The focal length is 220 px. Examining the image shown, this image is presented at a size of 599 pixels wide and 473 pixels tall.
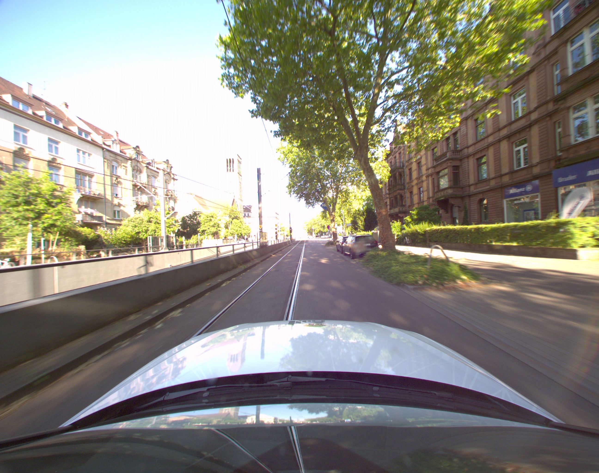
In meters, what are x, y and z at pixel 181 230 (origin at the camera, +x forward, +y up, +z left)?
(75.96, 1.49, 41.44)

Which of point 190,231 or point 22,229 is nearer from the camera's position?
point 22,229

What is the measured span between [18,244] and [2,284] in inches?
715

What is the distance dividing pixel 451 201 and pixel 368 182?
52.7 ft

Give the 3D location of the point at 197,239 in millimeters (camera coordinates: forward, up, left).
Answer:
(50634, -1034, 24051)

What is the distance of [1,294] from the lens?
8.29 metres

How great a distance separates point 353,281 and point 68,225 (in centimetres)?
2906

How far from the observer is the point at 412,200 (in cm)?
3448

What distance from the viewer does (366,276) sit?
312 inches

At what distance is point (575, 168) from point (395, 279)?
13.8 m

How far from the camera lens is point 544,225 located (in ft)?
30.7

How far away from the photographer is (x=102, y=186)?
33727 millimetres

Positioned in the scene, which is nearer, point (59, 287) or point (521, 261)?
point (521, 261)

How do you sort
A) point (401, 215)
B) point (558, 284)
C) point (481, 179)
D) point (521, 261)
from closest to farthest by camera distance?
1. point (558, 284)
2. point (521, 261)
3. point (481, 179)
4. point (401, 215)

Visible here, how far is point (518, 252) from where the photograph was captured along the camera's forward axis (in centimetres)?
1075

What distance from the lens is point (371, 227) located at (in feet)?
140

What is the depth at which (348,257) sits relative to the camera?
14.8 metres

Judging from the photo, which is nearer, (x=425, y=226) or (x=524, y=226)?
(x=524, y=226)

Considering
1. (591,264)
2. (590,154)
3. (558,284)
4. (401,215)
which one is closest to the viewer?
(558,284)

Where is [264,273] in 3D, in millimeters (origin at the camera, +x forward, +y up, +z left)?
(9409, -1605, 1654)

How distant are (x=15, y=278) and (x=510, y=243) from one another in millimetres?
22060

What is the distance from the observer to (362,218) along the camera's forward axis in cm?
4317

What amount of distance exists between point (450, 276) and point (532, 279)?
1.97 metres
